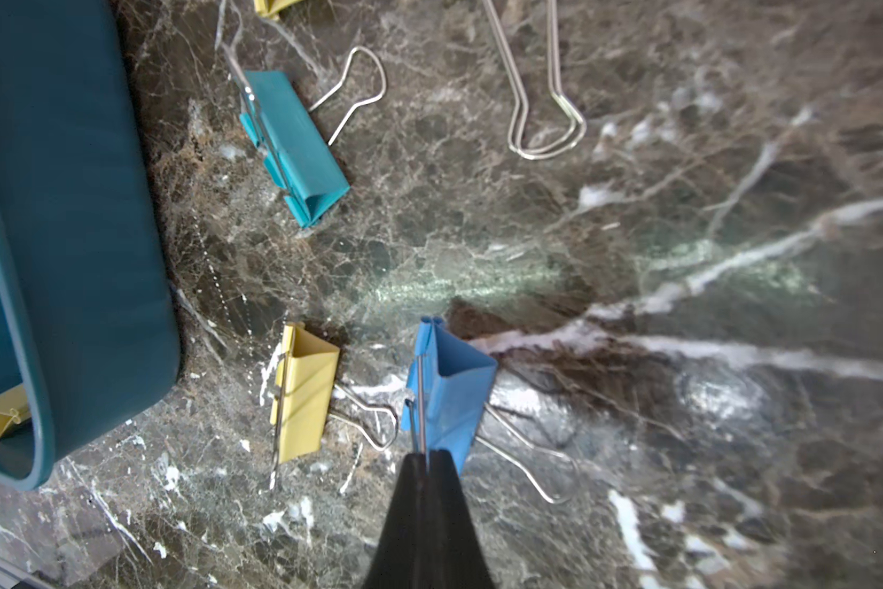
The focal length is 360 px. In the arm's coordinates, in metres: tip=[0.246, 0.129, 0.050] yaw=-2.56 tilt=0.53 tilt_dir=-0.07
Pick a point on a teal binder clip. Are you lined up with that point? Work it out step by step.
Teal binder clip: pixel (276, 122)
Where the gripper would land: (448, 435)
Offset right in the image: about -0.068 m
Offset up in the image: about 0.093 m
Image right, in the arm's axes = (cos(yaw), sin(yaw)) = (cos(-2.56), sin(-2.56)) = (-0.836, -0.549)
Image up, in the arm's axes = (-sin(yaw), cos(yaw)) = (0.549, -0.836)
Move = offset right * image right + offset up * image up = -0.068 * (-0.836, -0.549) + 0.093 * (0.549, -0.836) = (0.108, -0.040) m
New position = tip + move = (0.246, 0.129) + (0.108, -0.040) = (0.354, 0.089) m
Distance to move = sqrt(0.108^2 + (-0.040)^2) = 0.115 m
Lined up (within 0.02 m)? 0.115 >= 0.02, so no
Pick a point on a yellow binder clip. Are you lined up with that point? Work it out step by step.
Yellow binder clip: pixel (305, 376)
Where the gripper would land: (448, 435)
Offset right in the image: about -0.064 m
Offset up in the image: about 0.003 m
Image right, in the arm's axes = (cos(yaw), sin(yaw)) = (cos(-2.56), sin(-2.56)) = (-0.836, -0.549)
Image up, in the arm's axes = (-sin(yaw), cos(yaw)) = (0.549, -0.836)
Move = offset right * image right + offset up * image up = -0.064 * (-0.836, -0.549) + 0.003 * (0.549, -0.836) = (0.055, 0.033) m
New position = tip + move = (0.246, 0.129) + (0.055, 0.033) = (0.301, 0.162) m
Distance to move = sqrt(0.055^2 + 0.033^2) = 0.064 m
Lined up (within 0.02 m)? 0.064 >= 0.02, so no
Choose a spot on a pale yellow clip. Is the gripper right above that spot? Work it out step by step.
Pale yellow clip: pixel (2, 411)
Where the gripper would land: (448, 435)
Offset right in the image: about -0.242 m
Offset up in the image: about -0.037 m (measured in the arm's xy plane; from this camera angle, the point appears above the landing spot)
Image right, in the arm's axes = (cos(yaw), sin(yaw)) = (cos(-2.56), sin(-2.56)) = (-0.836, -0.549)
Image up, in the arm's axes = (-sin(yaw), cos(yaw)) = (0.549, -0.836)
Move = offset right * image right + offset up * image up = -0.242 * (-0.836, -0.549) + (-0.037) * (0.549, -0.836) = (0.182, 0.164) m
New position = tip + move = (0.246, 0.129) + (0.182, 0.164) = (0.428, 0.293) m
Distance to move = sqrt(0.182^2 + 0.164^2) = 0.245 m
Lined up (within 0.02 m)? 0.245 >= 0.02, so no
